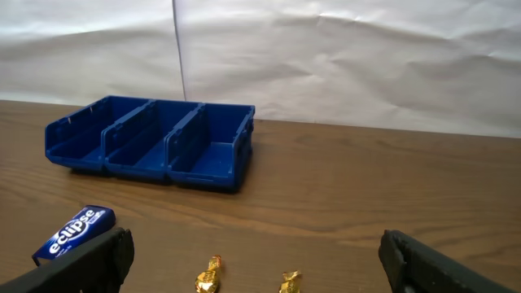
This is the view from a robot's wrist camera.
Prompt: Counting pixel columns from the left edge, does the blue three-compartment tray located at (142, 138) come before the middle column? Answer in JSON.
Response: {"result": "yes"}

Prompt: In the horizontal range covered by the gold-wrapped candy located at (207, 281) and the blue pack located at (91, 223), is the gold-wrapped candy located at (207, 281) at the right or left end? Answer in JSON.
Response: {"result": "right"}

Prompt: To centre the blue pack by trimming the frame, which side should I trim, left or right? Answer in JSON.
Response: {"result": "right"}

Prompt: Tearing strips off a print of this image starting at its bottom, which of the gold-wrapped candy located at (207, 281) or the blue pack is torn away first? Answer in JSON.
Response: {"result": "the gold-wrapped candy"}

Prompt: If you rotated this photo by 180 degrees, would the blue pack be the higher of the two, compared with the gold-wrapped candy located at (207, 281)? Answer in JSON.
Response: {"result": "no"}

